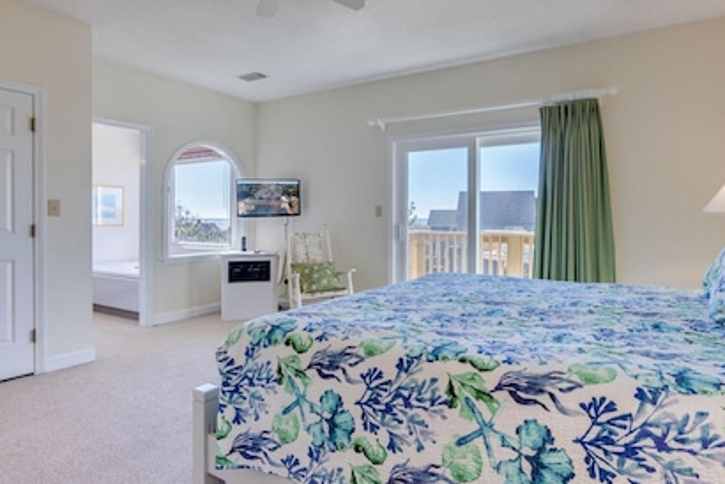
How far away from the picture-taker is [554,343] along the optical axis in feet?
4.28

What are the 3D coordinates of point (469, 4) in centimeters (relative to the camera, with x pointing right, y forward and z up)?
(71, 291, 155)

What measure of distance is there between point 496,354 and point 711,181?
2.88 m

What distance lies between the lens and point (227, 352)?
5.35ft

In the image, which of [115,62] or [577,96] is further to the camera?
[115,62]

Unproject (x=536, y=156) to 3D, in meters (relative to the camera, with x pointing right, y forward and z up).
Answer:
(1.52, 3.89, 0.75)

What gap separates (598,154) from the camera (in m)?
3.40

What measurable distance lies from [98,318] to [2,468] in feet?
10.9

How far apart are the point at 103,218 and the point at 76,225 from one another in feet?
13.0

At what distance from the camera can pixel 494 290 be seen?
230cm

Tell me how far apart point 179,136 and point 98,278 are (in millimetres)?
2078

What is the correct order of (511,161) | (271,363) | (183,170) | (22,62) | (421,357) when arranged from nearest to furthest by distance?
1. (421,357)
2. (271,363)
3. (22,62)
4. (511,161)
5. (183,170)

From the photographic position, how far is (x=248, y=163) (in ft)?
18.5

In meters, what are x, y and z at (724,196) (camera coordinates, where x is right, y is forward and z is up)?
(2.08, 2.48, 0.26)

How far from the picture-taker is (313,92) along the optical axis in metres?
5.15

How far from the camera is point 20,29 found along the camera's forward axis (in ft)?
10.6

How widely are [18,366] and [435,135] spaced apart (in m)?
3.64

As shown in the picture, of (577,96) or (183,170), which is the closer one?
(577,96)

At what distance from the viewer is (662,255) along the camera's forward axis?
326 centimetres

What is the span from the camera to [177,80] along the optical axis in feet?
15.9

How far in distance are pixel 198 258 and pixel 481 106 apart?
11.1 ft

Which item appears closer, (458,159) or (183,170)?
(458,159)

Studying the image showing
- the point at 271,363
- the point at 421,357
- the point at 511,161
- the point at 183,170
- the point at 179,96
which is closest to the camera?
the point at 421,357
